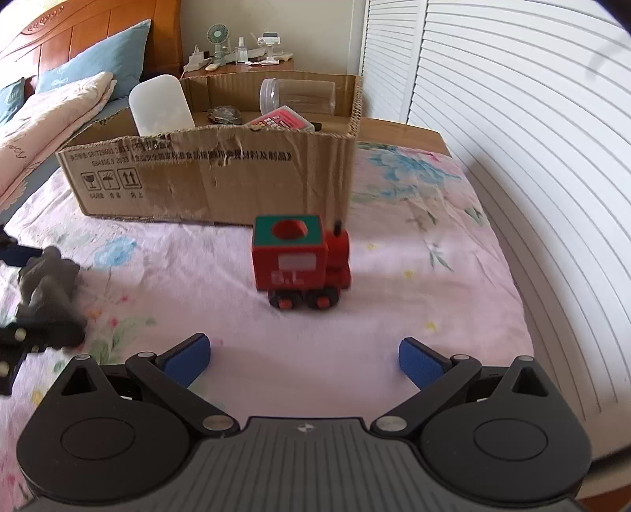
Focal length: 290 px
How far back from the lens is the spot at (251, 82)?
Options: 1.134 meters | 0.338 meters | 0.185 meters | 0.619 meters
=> 0.338 meters
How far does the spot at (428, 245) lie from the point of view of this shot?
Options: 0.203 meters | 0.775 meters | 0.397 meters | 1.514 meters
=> 0.203 meters
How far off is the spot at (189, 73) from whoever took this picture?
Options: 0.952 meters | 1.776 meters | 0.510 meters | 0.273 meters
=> 0.952 meters
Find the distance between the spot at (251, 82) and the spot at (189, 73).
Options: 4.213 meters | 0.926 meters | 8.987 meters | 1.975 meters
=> 0.926 meters
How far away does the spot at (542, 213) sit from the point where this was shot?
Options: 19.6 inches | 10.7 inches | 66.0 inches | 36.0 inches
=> 10.7 inches
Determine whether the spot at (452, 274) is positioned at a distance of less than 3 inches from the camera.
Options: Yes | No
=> No
